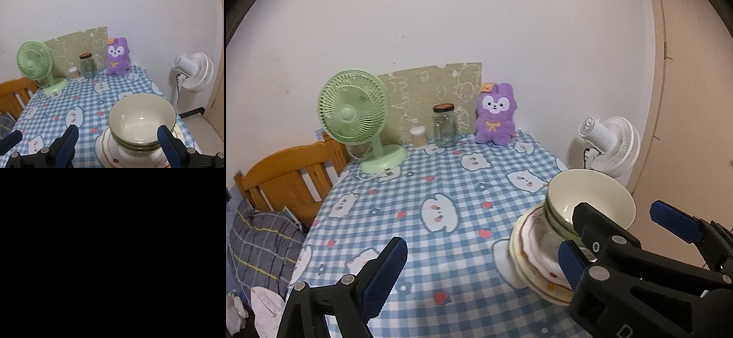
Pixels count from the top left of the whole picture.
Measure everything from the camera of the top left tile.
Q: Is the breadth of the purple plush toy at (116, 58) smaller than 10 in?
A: Yep
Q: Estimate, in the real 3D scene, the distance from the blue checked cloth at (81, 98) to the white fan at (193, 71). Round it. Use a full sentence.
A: The actual distance between the blue checked cloth at (81, 98) and the white fan at (193, 71) is close to 27 in.
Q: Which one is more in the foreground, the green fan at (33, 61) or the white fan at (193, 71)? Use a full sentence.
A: Weighing the green fan at (33, 61) against the white fan at (193, 71) for camera distance, the nearer is the green fan.
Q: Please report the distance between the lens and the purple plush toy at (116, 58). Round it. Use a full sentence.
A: The camera sees the purple plush toy at (116, 58) at a depth of 24 in.
